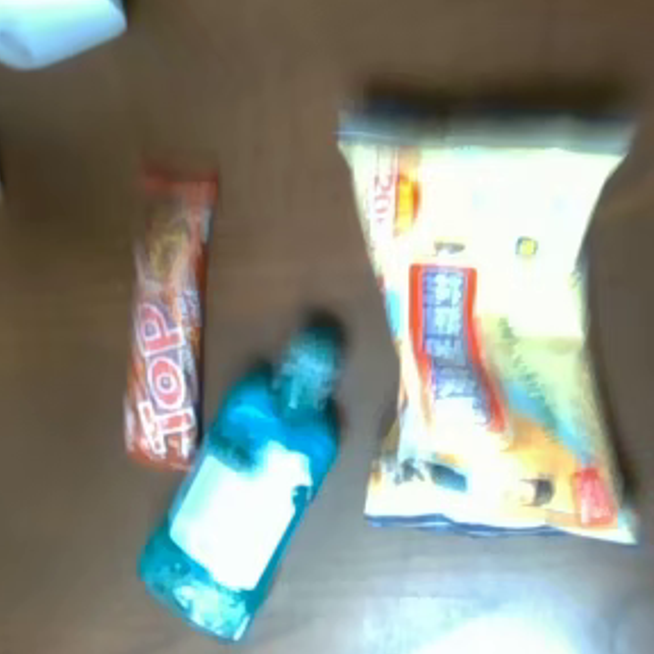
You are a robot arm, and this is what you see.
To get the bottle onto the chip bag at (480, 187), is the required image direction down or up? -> Up
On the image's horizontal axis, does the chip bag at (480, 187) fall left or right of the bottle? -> Right
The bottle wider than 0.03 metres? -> Yes
